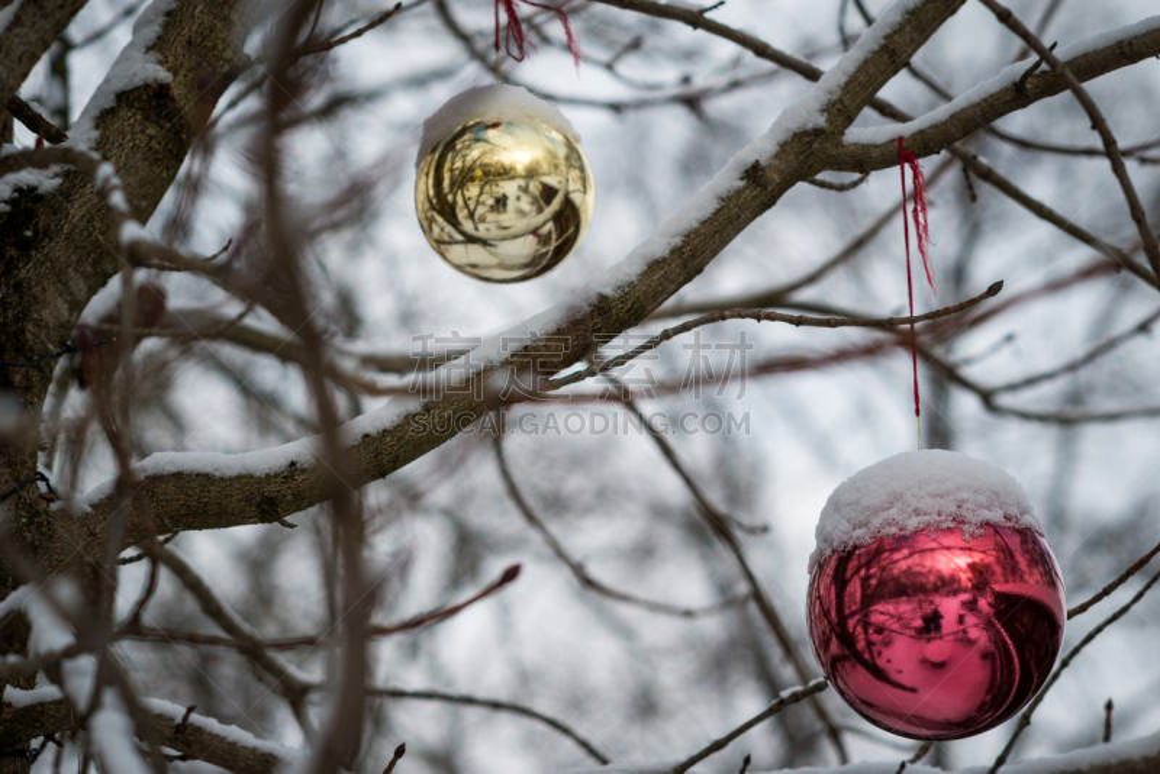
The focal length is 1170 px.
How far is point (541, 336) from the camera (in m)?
0.411
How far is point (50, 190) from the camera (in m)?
0.452
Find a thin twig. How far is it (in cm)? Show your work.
Pixel: (769, 315)
Endpoints: (551, 380), (999, 289)
Size in the image = sqrt((999 - 551)^2 + (380 - 289)^2) = 457 px
Actual size ≈ 15.1 cm
Distance from the camera = focal length * actual size / size in the image = 1170 * 15.1 / 457 = 38.7 cm
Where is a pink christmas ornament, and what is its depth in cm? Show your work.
Pixel: (934, 596)
Endpoints: (911, 454), (957, 738)
Size in the image = sqrt((957 - 911)^2 + (738 - 454)^2) = 288 px
Actual size ≈ 9.5 cm
Distance from the camera = focal length * actual size / size in the image = 1170 * 9.5 / 288 = 38.6 cm
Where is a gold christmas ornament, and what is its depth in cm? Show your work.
Pixel: (502, 184)
Endpoints: (479, 89), (525, 279)
Size in the image = sqrt((525 - 479)^2 + (279 - 89)^2) = 195 px
Actual size ≈ 8.3 cm
Distance from the camera = focal length * actual size / size in the image = 1170 * 8.3 / 195 = 49.8 cm
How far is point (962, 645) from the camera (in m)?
0.375
